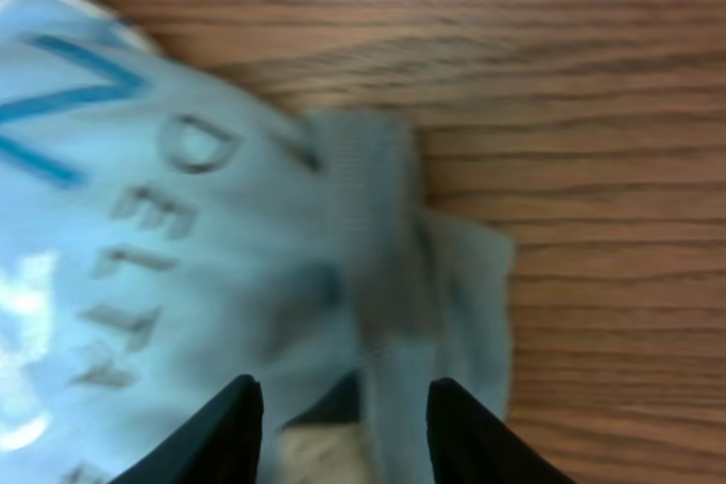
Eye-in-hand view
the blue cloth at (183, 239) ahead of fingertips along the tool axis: 1.7cm
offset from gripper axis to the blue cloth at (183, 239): 3.6cm to the left, 3.0cm up
